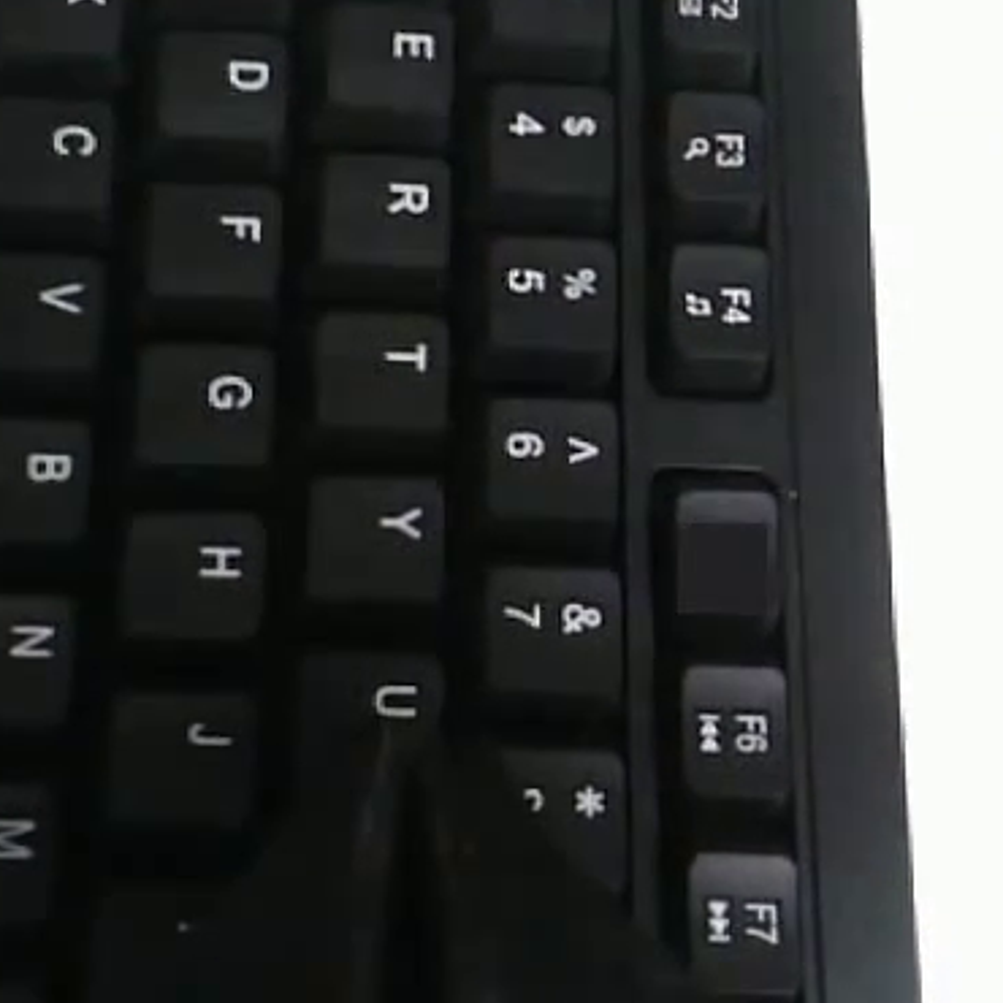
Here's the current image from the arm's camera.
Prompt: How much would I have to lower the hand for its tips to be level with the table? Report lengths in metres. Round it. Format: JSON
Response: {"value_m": 0.04}

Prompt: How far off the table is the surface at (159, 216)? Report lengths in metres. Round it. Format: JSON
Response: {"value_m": 0.02}

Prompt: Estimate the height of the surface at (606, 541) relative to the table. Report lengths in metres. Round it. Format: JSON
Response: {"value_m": 0.02}

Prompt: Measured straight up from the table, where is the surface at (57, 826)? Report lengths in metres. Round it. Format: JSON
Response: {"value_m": 0.02}

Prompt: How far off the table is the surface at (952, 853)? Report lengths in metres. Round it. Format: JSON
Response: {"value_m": 0.00}

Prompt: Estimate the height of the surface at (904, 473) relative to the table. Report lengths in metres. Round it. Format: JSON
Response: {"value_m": 0.00}

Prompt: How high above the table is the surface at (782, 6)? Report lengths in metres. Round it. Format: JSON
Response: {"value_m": 0.02}

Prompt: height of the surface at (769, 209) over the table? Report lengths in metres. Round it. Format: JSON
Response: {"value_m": 0.02}

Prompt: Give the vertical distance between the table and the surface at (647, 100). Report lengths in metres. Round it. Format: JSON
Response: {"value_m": 0.02}

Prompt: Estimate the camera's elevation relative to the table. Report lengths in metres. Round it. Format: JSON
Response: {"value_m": 0.16}

